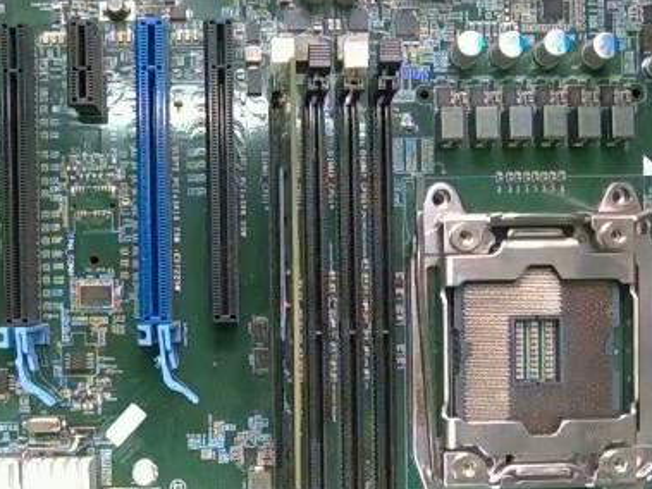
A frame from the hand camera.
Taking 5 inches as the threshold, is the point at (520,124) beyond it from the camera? Yes.
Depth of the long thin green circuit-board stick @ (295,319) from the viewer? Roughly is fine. 8 inches.
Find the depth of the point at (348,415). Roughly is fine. It's roughly 8 inches from the lens.
